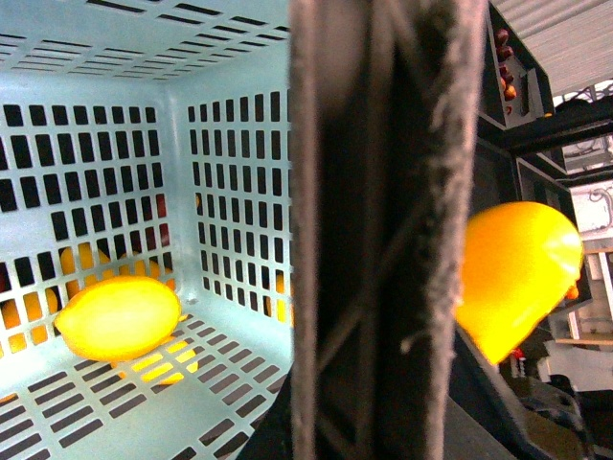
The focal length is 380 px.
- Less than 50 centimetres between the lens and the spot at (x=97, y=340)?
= yep
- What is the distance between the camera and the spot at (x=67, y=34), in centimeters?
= 18.5
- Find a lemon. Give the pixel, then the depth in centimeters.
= (x=120, y=319), 26.9 centimetres
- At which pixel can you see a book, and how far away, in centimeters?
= no book in view
